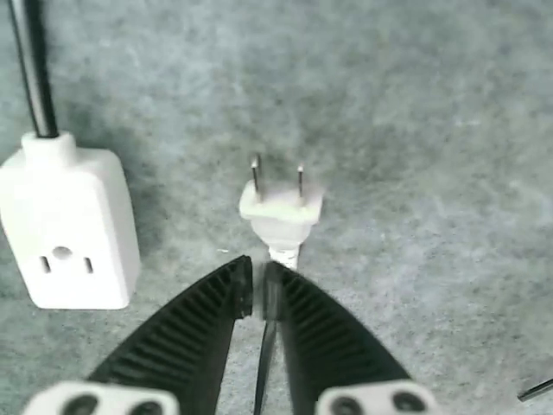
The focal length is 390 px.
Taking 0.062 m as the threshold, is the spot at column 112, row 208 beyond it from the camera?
Yes.

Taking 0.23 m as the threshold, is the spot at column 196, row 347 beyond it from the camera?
No.

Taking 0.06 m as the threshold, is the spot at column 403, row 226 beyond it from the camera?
Yes.

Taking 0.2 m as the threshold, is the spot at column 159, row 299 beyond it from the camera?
No.

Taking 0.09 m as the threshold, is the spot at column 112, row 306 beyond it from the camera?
Yes.

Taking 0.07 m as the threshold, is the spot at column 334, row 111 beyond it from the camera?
Yes.

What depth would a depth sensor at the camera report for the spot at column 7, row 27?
0.091 m.

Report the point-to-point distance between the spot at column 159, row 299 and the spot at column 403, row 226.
0.097 m.

